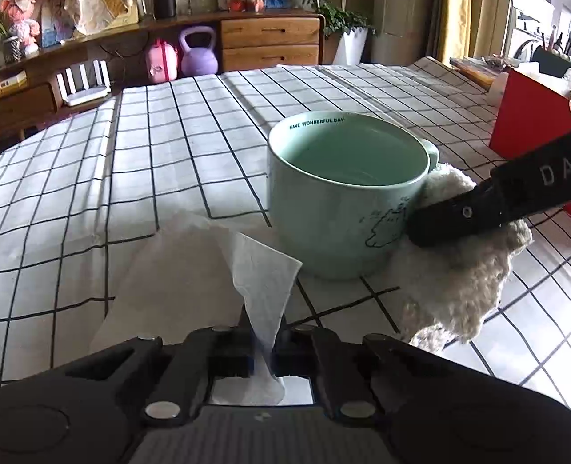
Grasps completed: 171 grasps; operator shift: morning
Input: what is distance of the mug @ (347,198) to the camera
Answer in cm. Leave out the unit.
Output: 13.8
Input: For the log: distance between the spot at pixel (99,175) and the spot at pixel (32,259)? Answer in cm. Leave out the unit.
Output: 11.0
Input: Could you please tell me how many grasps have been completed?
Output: 171 grasps.
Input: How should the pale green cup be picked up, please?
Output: Gently, by the handle or sides, keeping it steady.
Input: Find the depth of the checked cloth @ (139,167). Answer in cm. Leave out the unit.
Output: 28.1
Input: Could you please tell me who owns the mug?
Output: I'm sorry, but the photo doesn't show who owns it.
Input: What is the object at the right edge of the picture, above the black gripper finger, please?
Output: It looks like a red box.
